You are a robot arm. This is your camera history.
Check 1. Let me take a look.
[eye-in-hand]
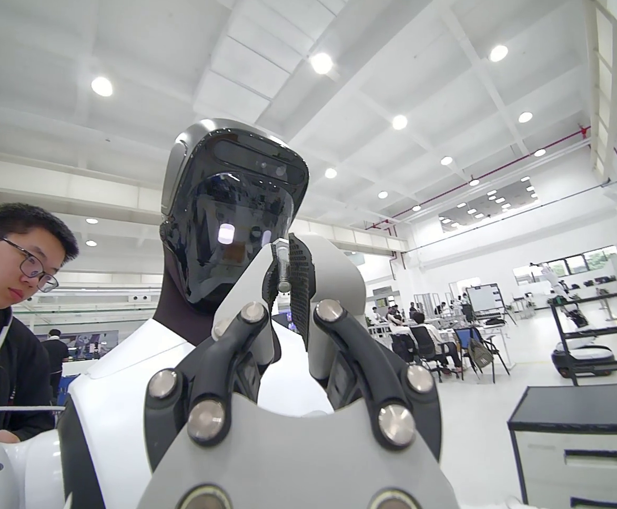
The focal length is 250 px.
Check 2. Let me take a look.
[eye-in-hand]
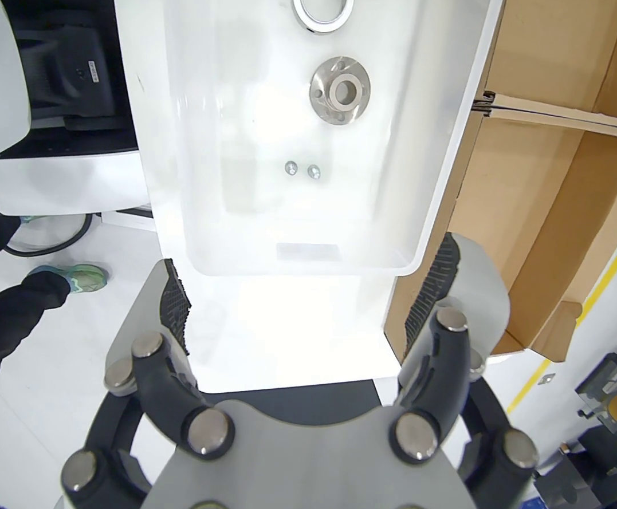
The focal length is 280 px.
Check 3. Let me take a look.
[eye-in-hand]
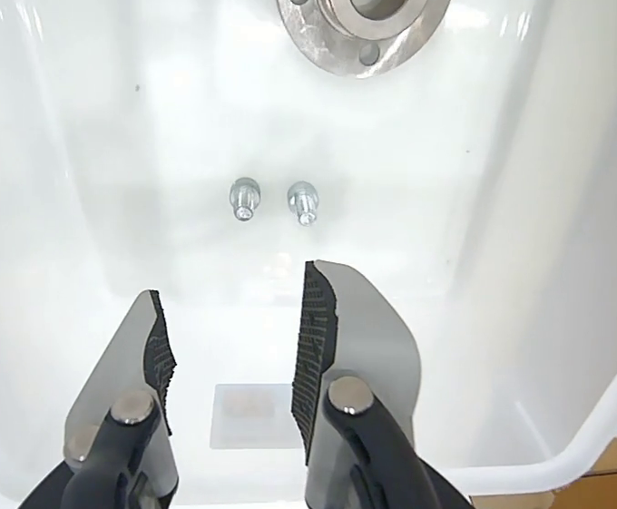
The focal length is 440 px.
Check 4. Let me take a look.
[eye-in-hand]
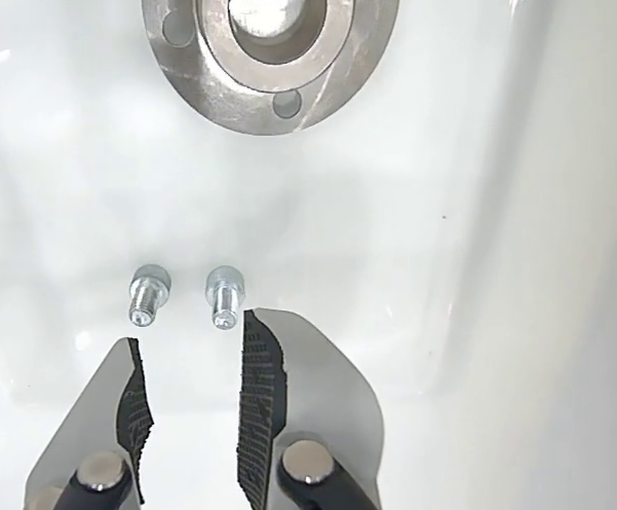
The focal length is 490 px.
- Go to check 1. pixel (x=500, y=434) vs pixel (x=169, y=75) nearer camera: pixel (x=500, y=434)
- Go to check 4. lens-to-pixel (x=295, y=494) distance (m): 0.076
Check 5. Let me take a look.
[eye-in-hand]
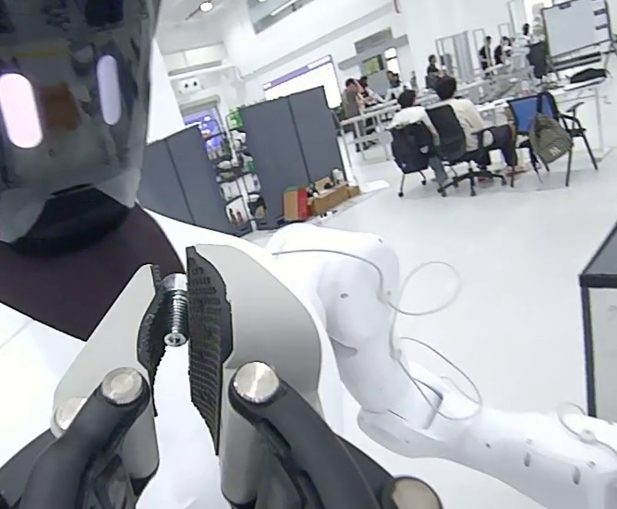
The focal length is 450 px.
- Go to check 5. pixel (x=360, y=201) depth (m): 5.181
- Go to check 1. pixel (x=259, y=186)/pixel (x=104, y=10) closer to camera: pixel (x=259, y=186)
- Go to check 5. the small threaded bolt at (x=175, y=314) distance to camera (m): 0.119
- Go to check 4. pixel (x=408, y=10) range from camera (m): 0.129
